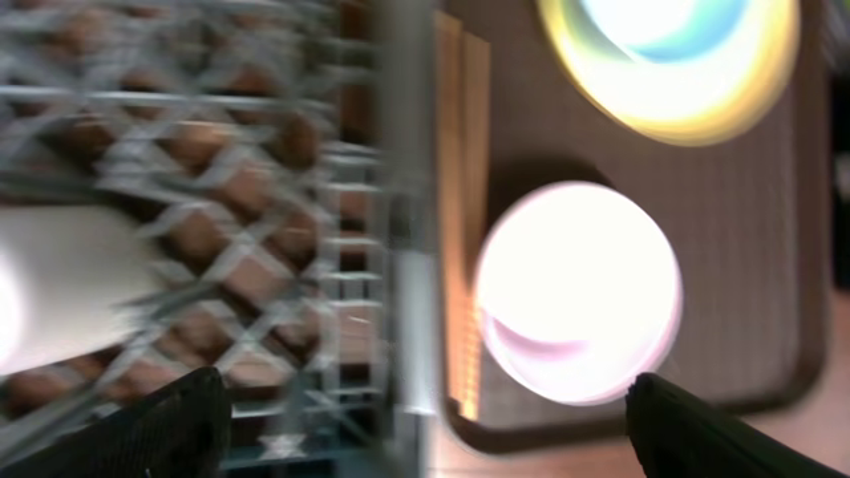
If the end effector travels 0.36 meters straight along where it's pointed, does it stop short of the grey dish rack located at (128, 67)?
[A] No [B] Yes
[A] No
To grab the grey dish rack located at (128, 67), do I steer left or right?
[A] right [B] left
[B] left
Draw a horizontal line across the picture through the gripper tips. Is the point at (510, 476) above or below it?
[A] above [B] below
[B] below
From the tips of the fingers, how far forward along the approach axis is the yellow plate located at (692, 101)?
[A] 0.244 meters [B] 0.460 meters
[A] 0.244 meters
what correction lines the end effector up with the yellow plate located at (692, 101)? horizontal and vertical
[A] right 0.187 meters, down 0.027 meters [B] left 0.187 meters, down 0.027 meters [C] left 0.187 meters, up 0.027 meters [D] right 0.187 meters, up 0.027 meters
[D] right 0.187 meters, up 0.027 meters
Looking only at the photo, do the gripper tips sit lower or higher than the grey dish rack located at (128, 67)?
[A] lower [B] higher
[A] lower
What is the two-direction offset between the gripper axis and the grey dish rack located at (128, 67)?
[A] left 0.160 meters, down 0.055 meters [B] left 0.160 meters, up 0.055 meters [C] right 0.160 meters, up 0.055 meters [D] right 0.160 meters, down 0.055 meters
[B] left 0.160 meters, up 0.055 meters
